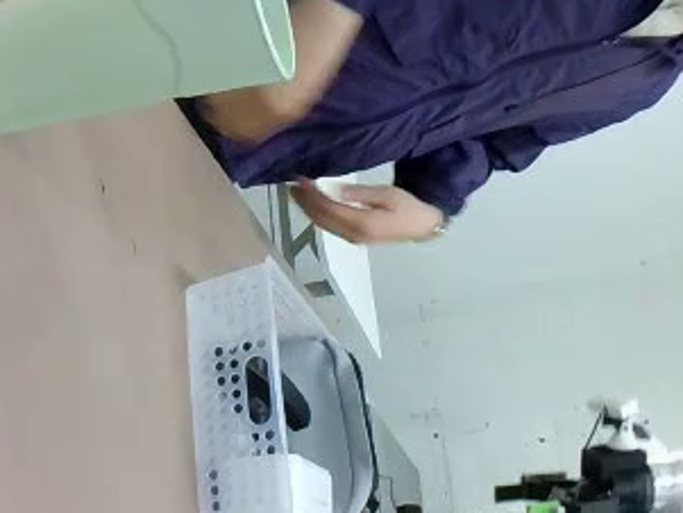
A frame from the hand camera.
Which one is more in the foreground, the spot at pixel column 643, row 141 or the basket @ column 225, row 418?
The basket @ column 225, row 418, I think.
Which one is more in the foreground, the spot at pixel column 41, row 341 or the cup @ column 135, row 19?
The cup @ column 135, row 19, I think.
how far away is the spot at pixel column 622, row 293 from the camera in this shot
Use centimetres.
366.8 centimetres, roughly.
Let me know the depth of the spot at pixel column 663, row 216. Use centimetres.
Looks like 340.7 centimetres.
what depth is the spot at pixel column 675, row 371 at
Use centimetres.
Estimated at 344.0 centimetres.
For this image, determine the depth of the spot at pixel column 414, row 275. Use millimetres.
It's 3756 millimetres away.
